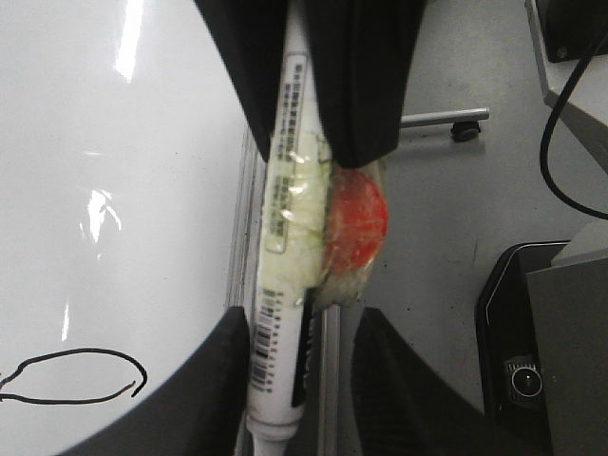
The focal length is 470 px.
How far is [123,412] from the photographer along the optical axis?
0.252m

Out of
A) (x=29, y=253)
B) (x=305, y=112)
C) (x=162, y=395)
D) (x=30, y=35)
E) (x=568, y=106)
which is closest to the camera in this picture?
(x=162, y=395)

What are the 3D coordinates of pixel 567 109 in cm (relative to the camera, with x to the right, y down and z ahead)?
(22.1, -8.3, 39.7)

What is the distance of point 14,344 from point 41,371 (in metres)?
0.019

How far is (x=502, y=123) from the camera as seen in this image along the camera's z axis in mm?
1175

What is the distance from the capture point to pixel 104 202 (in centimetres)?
27.2

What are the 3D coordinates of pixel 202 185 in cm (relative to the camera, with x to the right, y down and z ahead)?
(-6.7, -1.5, 30.8)

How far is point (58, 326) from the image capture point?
24.6 cm

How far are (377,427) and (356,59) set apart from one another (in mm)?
71

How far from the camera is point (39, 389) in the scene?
0.770 feet

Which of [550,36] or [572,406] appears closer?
[550,36]

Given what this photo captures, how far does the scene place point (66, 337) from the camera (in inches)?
9.71

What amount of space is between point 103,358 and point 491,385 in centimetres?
85.9

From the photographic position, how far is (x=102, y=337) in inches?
10.05

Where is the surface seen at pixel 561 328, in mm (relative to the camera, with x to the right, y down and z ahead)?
(394, 182, 724)

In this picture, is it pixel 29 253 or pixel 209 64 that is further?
pixel 209 64

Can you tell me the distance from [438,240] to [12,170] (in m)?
0.997

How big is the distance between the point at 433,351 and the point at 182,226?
2.899 feet

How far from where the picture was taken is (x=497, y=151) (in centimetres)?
115.6

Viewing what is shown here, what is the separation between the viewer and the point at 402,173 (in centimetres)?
120.5

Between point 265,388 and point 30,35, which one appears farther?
point 30,35

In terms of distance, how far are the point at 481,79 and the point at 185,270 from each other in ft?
3.752

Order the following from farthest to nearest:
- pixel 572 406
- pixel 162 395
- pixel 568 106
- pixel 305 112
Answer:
pixel 572 406, pixel 568 106, pixel 305 112, pixel 162 395
